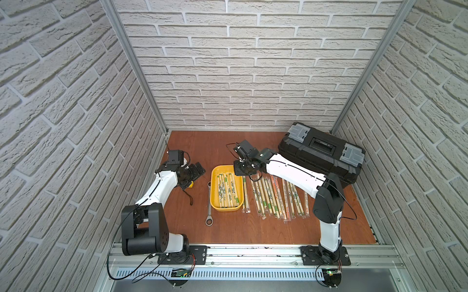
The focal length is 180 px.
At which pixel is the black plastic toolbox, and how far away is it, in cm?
(324, 151), 89.8 cm
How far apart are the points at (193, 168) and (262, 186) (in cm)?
38.9
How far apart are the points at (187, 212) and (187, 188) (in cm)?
14.4
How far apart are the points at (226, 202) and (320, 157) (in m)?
0.525
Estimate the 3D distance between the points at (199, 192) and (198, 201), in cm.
5.0
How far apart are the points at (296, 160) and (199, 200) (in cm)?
55.7
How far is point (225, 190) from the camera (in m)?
0.944
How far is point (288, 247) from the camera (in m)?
0.792
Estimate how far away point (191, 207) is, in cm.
89.0
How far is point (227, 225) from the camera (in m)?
0.839
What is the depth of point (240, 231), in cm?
82.3
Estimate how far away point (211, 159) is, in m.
1.088
